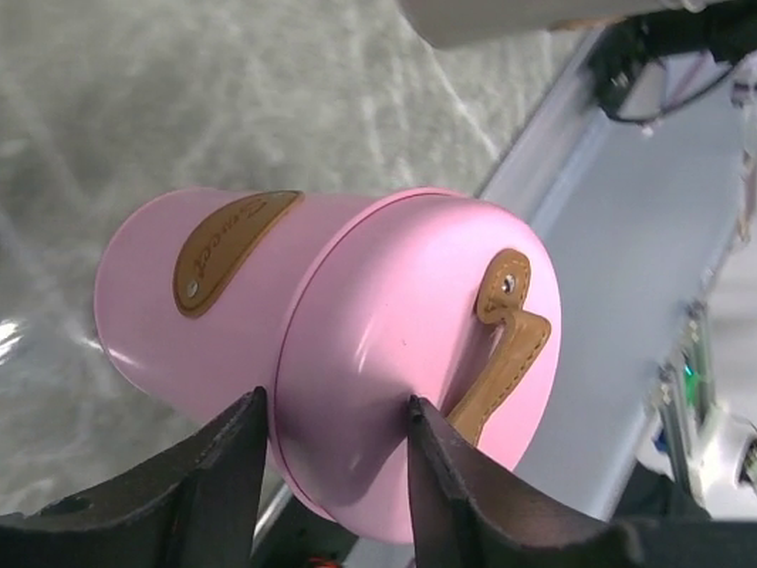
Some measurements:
From the end effector fingertips to the pink tapered metal tin near <374, 317> it is 3.2cm.
